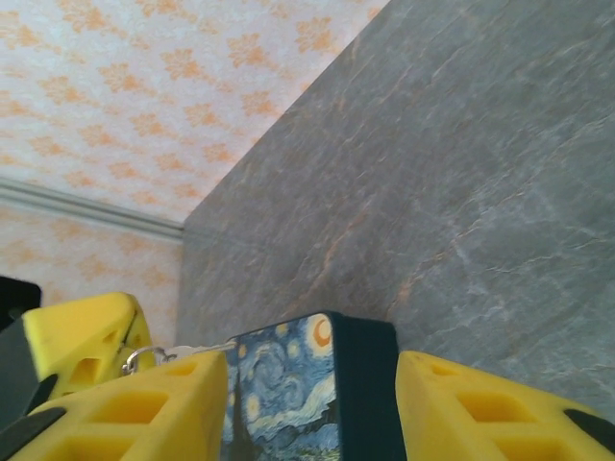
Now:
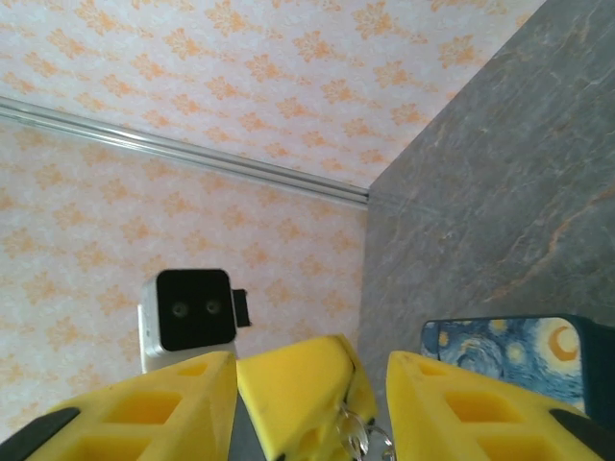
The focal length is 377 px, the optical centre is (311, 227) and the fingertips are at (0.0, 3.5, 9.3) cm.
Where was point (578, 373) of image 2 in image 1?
[331, 352]
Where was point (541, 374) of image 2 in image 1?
[309, 361]
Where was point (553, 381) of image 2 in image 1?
[317, 364]
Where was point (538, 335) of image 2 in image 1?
[307, 330]
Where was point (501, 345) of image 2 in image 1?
[283, 345]
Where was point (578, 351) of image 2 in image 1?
[330, 336]
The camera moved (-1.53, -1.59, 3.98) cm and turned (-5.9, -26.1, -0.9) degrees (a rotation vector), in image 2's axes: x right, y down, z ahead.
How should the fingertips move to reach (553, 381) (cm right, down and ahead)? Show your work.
Same point in image 1: (317, 364)
Lens distortion: too large to triangulate
Estimated depth ≈ 22.1 cm
Right of the camera ≈ 14.4 cm
Down from the camera ≈ 9.2 cm
From the fingertips = (right, down, depth) - fingertips = (14.4, 9.2, 22.1) - (0.0, 3.5, 9.3) = (14.4, 5.7, 12.8) cm
Between the fingers? no
